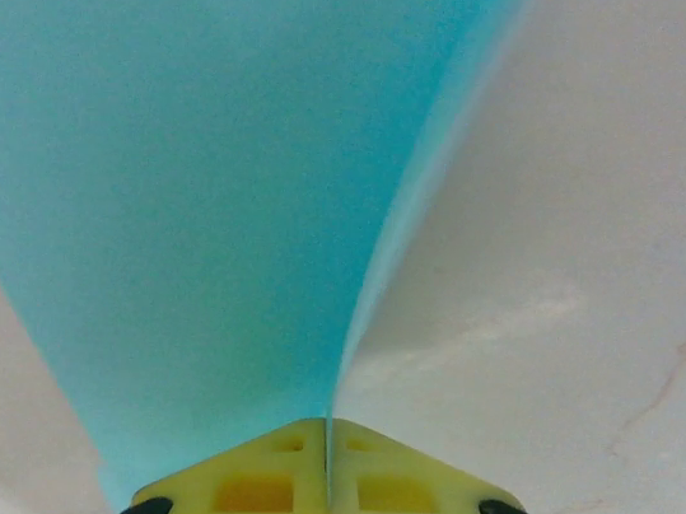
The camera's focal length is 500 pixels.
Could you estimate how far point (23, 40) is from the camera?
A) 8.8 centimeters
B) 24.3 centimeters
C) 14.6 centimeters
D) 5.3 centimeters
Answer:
A
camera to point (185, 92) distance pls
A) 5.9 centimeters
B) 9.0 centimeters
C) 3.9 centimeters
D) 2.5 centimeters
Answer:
B
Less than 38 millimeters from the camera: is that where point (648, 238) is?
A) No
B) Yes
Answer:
A
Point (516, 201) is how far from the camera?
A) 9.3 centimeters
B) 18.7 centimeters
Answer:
A
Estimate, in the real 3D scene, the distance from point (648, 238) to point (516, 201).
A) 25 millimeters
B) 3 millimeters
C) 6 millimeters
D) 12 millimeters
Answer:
A
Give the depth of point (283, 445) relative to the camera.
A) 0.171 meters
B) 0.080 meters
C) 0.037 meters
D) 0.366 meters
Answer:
B
